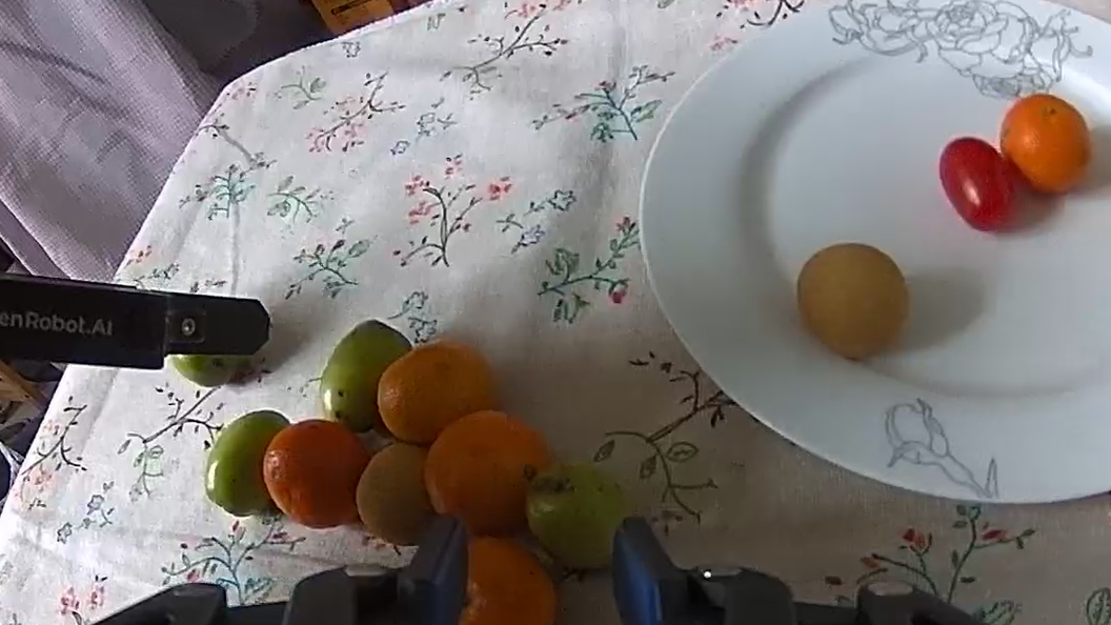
**Question:** Is the small green fruit at (574,506)'s width bigger than 1 centimeter? (yes/no)
**Answer:** Yes

**Question:** What's the distance to the red cherry tomato at (977,178) from the camera position in centimeters? Leave out the unit.
**Answer:** 18.7

**Question:** What's the spatial distance between the red cherry tomato at (977,178) and the white plate at (1066,354) in centimeters? Leave out the unit.
**Answer:** 5.4

